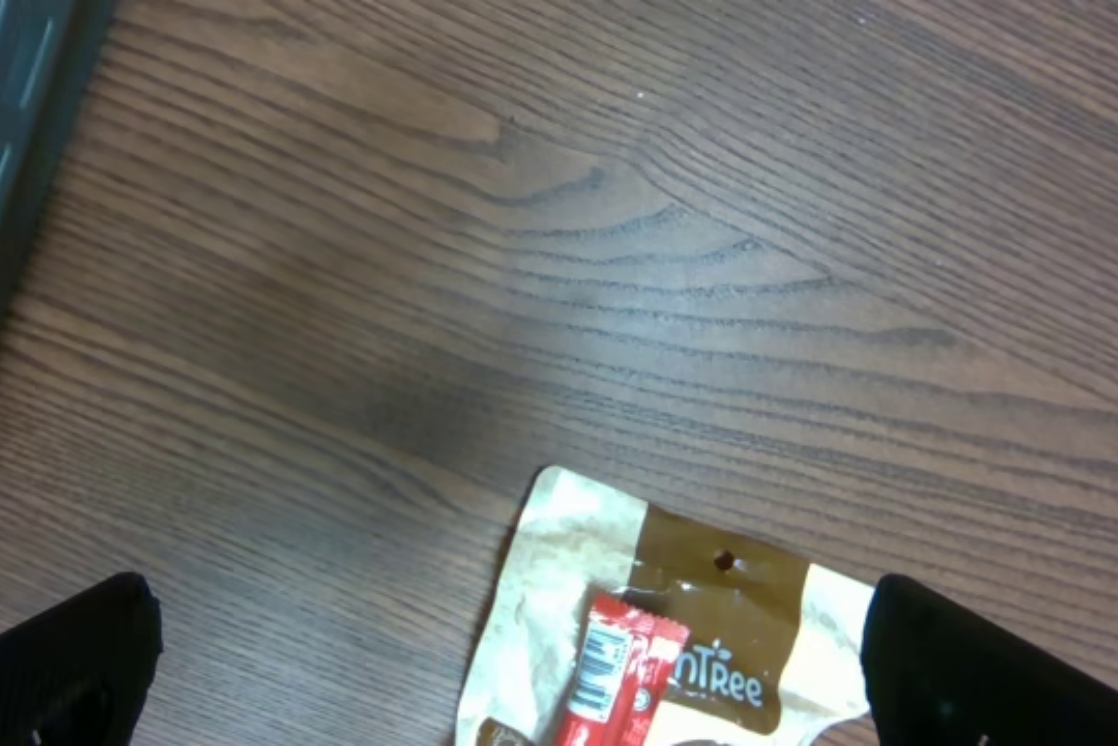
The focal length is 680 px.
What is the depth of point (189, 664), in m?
0.259
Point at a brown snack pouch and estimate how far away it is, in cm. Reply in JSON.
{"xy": [773, 612], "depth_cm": 25.6}
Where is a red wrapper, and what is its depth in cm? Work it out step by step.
Position in the image: (634, 641)
Edges: (578, 668), (661, 692)
Span in the image = √((661 - 578)² + (692 - 668)²) = 86 px
Real span ≈ 3.0 cm
Distance = focal length · real span / span in the image = 680 · 3.0 / 86 = 23.7 cm
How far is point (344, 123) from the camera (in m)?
0.233
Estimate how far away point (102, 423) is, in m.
0.245
